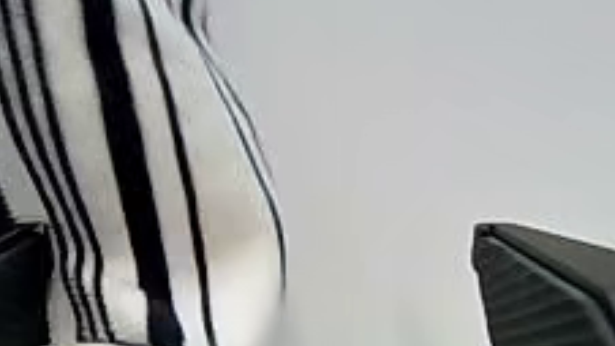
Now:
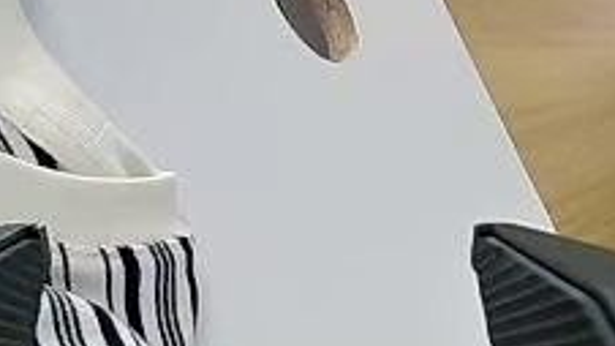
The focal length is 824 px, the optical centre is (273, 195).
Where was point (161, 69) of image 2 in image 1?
out of view
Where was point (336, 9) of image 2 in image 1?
out of view
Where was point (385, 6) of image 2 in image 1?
out of view
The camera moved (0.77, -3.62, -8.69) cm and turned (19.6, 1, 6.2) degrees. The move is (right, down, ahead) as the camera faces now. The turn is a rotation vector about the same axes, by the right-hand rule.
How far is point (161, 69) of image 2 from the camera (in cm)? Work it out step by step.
Match in image 1: out of view, so can't triangulate
Estimated depth ~ 24.2 cm
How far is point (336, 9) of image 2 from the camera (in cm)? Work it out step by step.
Match in image 1: out of view, so can't triangulate
Estimated depth ~ 33.1 cm
